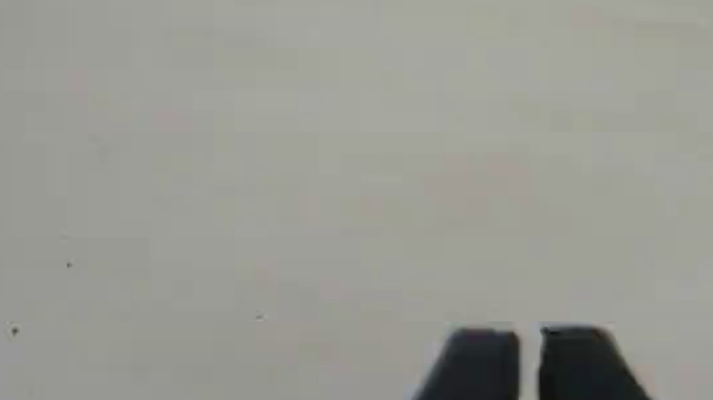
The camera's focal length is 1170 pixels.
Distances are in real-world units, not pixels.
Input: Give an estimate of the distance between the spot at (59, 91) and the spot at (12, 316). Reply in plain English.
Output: Roughly 4.5 inches.
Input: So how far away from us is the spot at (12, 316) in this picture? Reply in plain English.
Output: Looks like 13.8 inches.
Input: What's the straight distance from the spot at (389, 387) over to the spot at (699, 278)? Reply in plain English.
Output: ~4.7 inches
